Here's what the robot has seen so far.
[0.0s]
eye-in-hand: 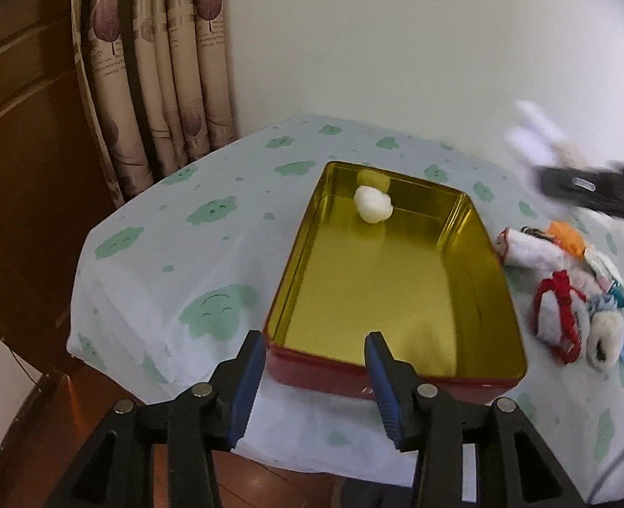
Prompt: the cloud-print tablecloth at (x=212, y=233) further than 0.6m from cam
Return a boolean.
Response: False

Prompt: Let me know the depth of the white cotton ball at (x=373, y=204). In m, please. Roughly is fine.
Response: 0.29

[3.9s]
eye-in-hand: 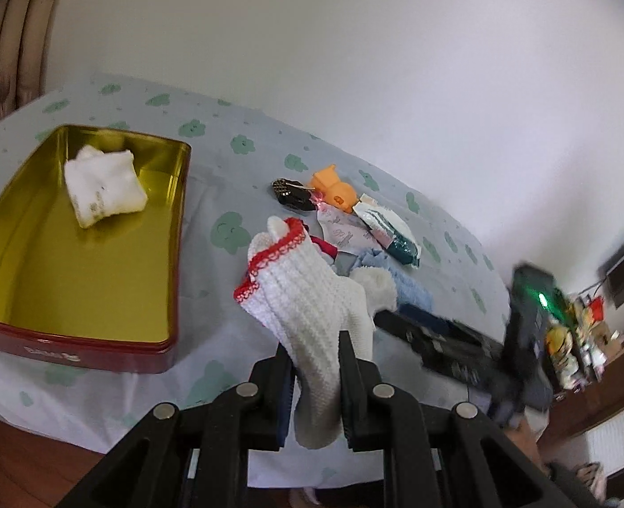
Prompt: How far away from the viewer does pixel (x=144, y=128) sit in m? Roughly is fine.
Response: 0.34

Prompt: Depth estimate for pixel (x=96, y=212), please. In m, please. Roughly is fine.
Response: 0.19

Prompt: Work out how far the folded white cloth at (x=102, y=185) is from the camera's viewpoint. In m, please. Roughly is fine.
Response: 0.19

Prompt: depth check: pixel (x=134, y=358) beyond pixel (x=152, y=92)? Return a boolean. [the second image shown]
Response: False

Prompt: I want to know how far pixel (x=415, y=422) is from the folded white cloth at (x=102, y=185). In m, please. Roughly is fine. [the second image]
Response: 0.28

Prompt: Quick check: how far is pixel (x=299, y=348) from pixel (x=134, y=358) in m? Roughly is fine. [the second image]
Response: 0.11

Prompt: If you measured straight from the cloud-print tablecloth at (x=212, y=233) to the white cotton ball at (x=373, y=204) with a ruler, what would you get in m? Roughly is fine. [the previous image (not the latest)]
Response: 0.18

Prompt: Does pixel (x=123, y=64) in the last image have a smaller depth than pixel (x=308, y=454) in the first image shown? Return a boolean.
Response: False

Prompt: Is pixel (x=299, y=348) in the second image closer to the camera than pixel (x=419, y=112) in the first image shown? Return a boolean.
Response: True

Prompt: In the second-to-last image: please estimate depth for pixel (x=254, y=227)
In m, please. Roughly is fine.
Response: 0.30

